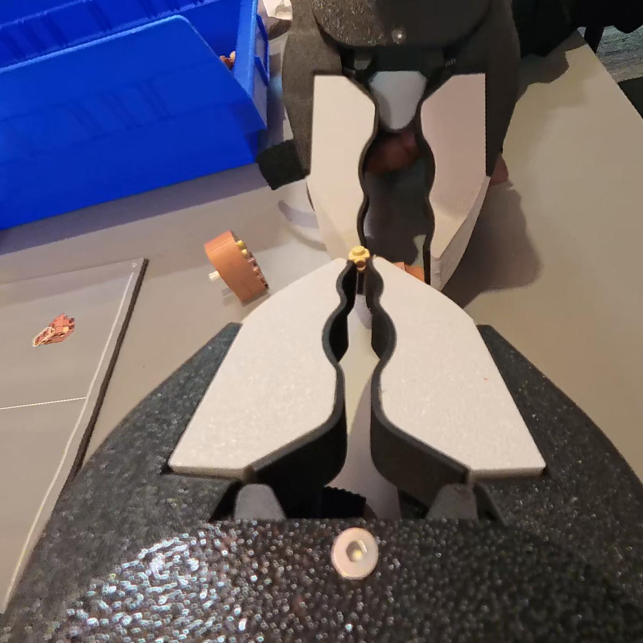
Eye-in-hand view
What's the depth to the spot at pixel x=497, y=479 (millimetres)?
From the viewpoint of this photo, the spot at pixel x=497, y=479 is 62 mm away.
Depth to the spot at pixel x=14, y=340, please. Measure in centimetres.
In this image, the depth of the spot at pixel x=14, y=340 is roughly 26.0 cm.
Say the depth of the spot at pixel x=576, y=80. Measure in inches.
The range from the camera to the spot at pixel x=576, y=80 is 9.3 in.
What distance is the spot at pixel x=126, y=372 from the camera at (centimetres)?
From the viewpoint of this photo, the spot at pixel x=126, y=372 is 22.5 cm away.
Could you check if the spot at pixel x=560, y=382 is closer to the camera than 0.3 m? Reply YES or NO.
YES.
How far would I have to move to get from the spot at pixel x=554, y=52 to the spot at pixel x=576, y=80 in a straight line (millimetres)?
The spot at pixel x=576, y=80 lies at a distance from the spot at pixel x=554, y=52 of about 41 mm.
